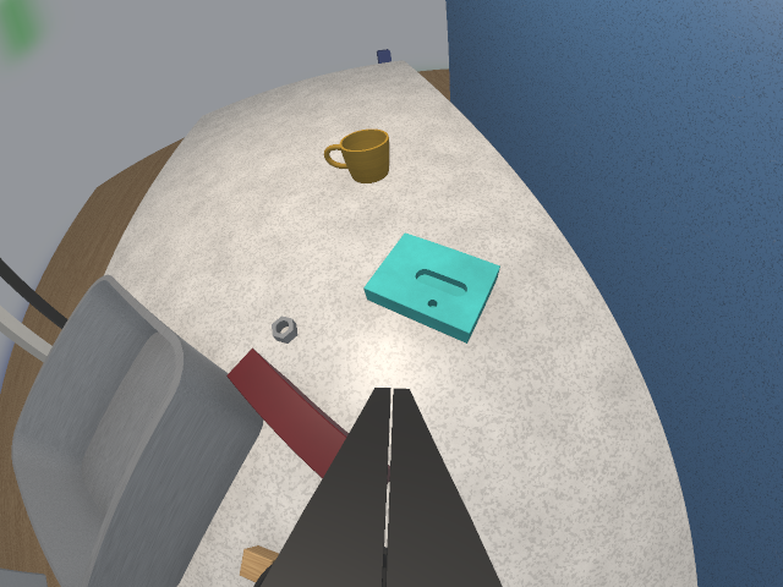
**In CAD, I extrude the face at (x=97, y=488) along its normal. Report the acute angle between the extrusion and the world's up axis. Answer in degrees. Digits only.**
0

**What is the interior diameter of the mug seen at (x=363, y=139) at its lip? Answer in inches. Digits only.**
2.8

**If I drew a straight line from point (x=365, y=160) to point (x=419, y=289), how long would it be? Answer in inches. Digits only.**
9.3

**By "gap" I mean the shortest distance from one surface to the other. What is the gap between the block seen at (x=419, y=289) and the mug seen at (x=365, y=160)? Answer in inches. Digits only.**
5.9

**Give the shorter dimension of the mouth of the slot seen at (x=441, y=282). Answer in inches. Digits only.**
0.8

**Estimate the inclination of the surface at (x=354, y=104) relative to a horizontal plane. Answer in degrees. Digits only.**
0

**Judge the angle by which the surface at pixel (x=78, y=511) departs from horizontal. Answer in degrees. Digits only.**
90

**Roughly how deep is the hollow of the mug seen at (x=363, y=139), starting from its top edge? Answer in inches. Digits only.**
2.2

